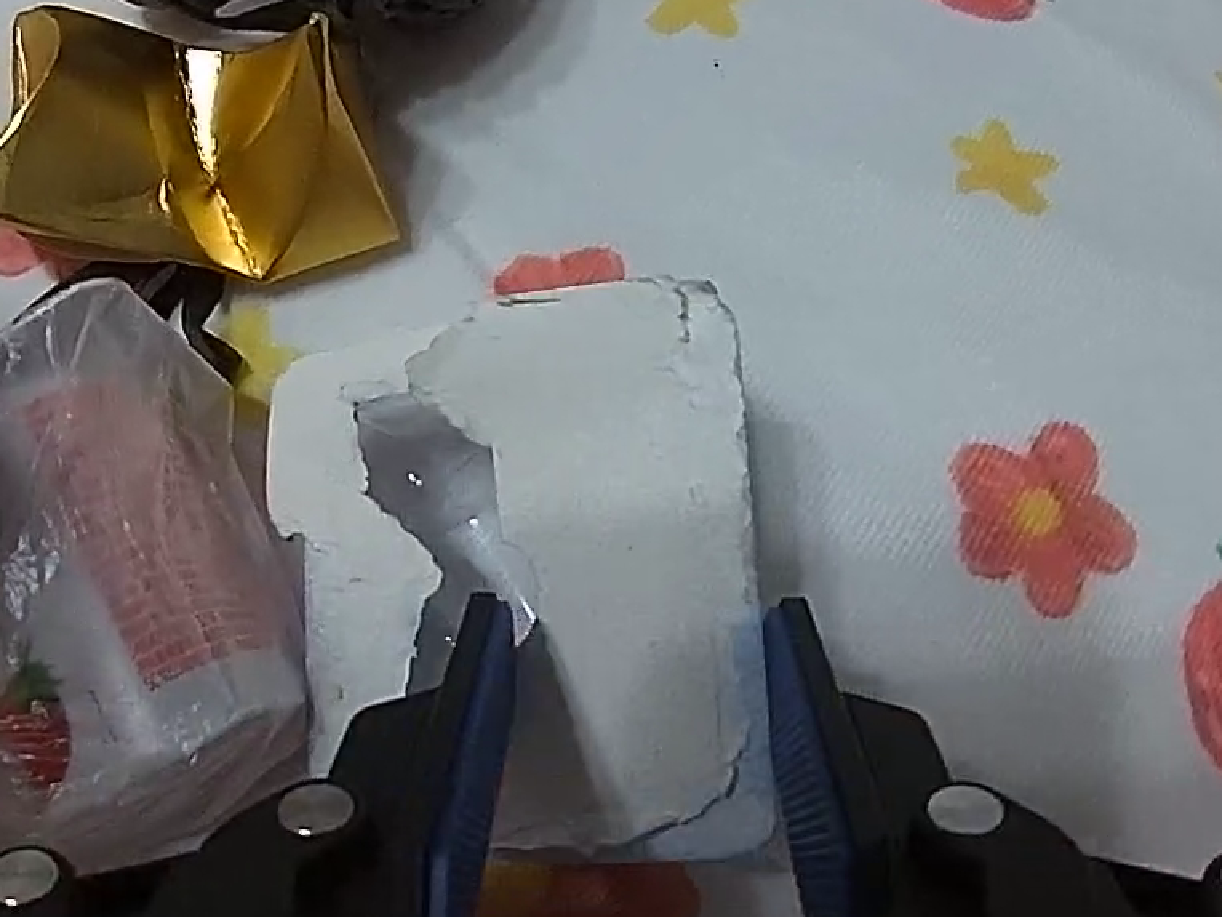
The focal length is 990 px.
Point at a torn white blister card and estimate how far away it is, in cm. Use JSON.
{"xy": [552, 453], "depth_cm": 13.2}
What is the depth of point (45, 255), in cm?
19.9
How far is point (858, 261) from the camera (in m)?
0.188
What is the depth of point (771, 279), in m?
0.187
